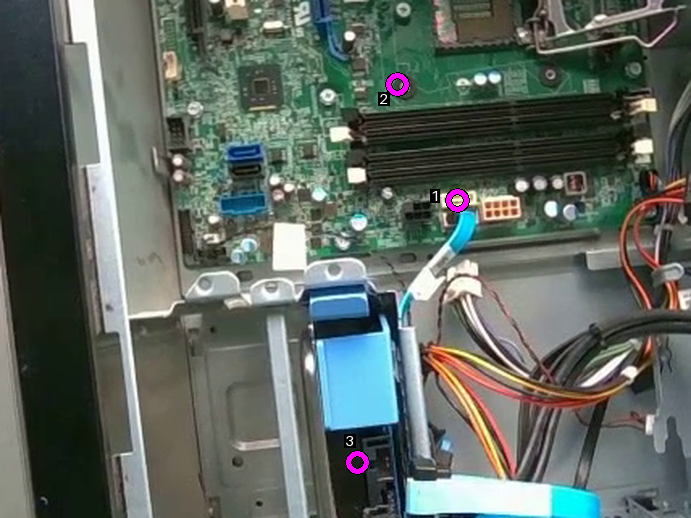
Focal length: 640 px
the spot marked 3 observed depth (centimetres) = 18.1
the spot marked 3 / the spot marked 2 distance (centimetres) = 20.6
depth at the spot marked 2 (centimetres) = 32.5
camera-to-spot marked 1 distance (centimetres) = 31.6
